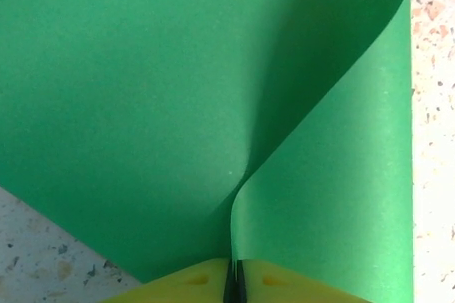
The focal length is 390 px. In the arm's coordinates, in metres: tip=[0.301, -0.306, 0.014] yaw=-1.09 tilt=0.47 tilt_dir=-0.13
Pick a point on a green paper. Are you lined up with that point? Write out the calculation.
Green paper: pixel (111, 75)
Going straight down, the gripper lands at: (233, 272)
Error right in the picture ≈ -0.027 m
Error up in the picture ≈ 0.047 m
Picture right, in the arm's axes = (cos(yaw), sin(yaw)) = (cos(-1.09), sin(-1.09)) = (0.462, -0.887)
Picture up, in the arm's axes = (-sin(yaw), cos(yaw)) = (0.887, 0.462)
Move = error right * picture right + error up * picture up = -0.027 * (0.462, -0.887) + 0.047 * (0.887, 0.462) = (0.029, 0.046) m
Target = tip + move = (0.301, -0.306) + (0.029, 0.046) = (0.330, -0.260) m
Distance to move = sqrt(0.029^2 + 0.046^2) = 0.054 m
Lined up (within 0.02 m)? 0.054 >= 0.02, so no
